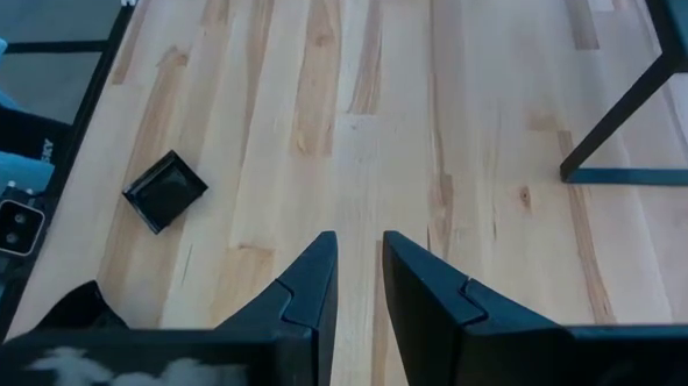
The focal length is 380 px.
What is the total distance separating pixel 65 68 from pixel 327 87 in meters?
1.740

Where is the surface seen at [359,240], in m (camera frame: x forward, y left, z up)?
(0.327, -0.013, -0.040)

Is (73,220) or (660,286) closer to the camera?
(660,286)

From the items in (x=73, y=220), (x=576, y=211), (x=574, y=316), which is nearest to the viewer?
(x=574, y=316)

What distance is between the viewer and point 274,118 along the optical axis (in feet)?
1.264

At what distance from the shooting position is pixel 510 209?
32.6 centimetres

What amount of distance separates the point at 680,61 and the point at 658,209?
0.166 m

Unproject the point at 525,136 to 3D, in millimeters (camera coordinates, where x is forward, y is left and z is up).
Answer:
(352, -167, 52)

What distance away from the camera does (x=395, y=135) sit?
0.365 m

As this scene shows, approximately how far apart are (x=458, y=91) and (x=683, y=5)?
0.611 feet

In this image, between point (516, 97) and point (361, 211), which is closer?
point (361, 211)

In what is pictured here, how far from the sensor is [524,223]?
320 mm

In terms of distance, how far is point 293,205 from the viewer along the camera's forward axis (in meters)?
0.345

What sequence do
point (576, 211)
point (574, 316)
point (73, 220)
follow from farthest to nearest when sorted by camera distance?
point (73, 220) → point (576, 211) → point (574, 316)

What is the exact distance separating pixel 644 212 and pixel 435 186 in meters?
0.168

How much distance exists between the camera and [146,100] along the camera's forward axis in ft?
1.347

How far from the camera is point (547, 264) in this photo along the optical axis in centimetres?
30.6

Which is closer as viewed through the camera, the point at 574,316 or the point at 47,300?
the point at 574,316

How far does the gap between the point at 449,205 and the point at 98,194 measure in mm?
339

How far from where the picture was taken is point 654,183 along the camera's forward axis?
32.3 centimetres

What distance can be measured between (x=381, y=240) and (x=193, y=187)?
18.0 centimetres

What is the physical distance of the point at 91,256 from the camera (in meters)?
0.342

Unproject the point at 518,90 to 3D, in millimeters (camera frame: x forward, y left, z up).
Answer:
(373, -171, 101)
